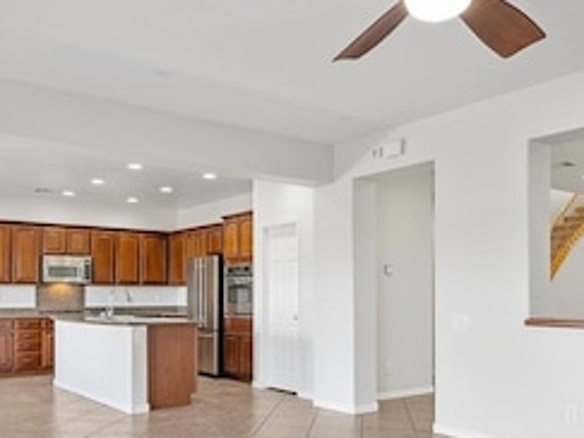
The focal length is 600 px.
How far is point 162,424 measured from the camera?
529 cm

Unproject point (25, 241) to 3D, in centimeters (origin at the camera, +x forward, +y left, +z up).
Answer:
(914, 408, -41)

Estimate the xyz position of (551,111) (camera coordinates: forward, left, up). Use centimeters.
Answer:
(452, -188, 74)

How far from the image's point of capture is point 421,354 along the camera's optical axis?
23.0ft

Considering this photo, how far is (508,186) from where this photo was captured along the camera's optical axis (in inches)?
186

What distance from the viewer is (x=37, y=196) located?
362 inches

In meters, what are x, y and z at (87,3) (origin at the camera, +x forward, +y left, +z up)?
(3.38, 1.10, 1.13)

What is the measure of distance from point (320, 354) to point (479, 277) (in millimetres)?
2104

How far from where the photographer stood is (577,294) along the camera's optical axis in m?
8.89

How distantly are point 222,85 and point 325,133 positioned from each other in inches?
62.7

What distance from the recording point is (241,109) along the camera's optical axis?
5176mm

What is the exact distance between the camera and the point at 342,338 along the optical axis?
19.7 ft

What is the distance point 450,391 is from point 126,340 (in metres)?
3.22

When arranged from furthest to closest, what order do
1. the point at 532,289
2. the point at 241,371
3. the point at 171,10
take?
the point at 241,371 → the point at 532,289 → the point at 171,10

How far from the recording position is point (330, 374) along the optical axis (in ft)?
20.0

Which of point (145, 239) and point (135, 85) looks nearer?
point (135, 85)

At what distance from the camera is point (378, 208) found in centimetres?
683

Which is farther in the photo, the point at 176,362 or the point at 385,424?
the point at 176,362

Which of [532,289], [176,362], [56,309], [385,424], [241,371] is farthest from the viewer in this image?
[56,309]

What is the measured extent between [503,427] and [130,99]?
390 centimetres

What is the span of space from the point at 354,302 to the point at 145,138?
99.3 inches

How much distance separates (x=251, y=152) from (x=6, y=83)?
2157 millimetres

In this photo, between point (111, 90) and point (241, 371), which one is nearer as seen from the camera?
point (111, 90)
